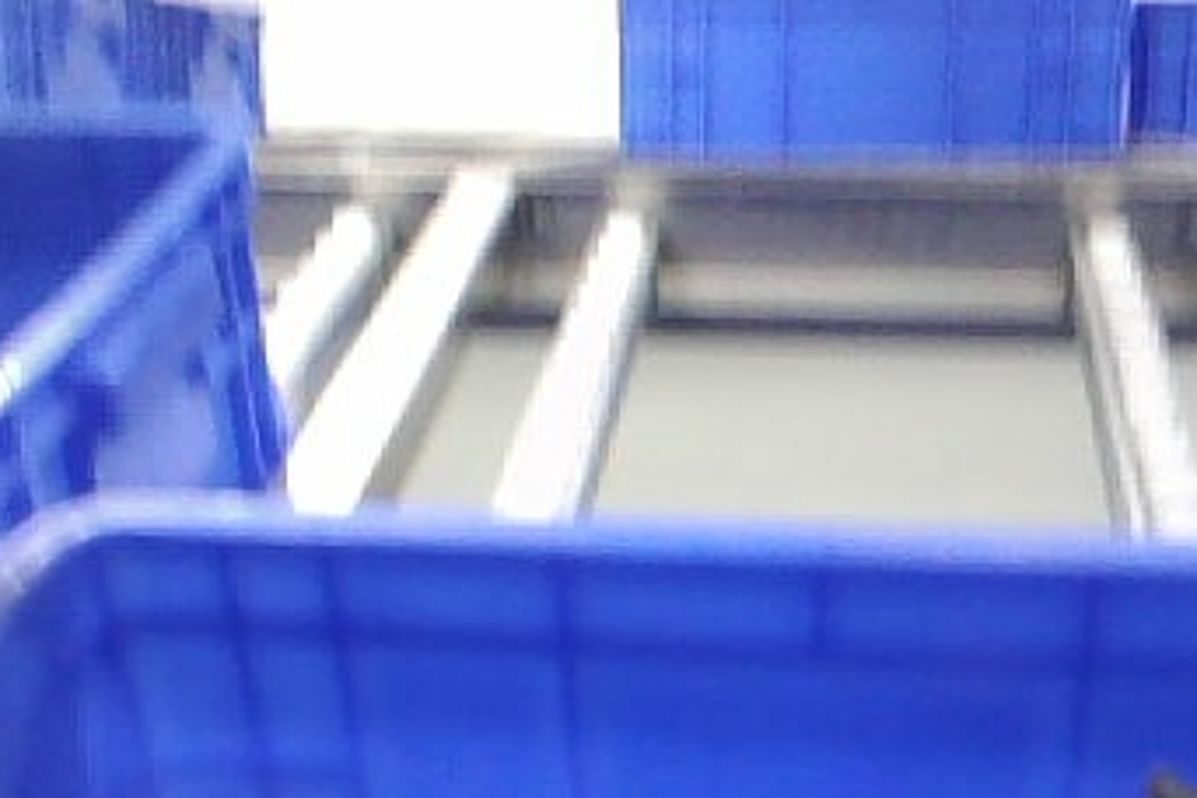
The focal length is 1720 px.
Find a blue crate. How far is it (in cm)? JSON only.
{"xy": [743, 64], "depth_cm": 145.2}
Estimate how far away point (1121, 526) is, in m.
0.815
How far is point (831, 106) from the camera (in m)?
1.456
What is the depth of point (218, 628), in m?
0.479
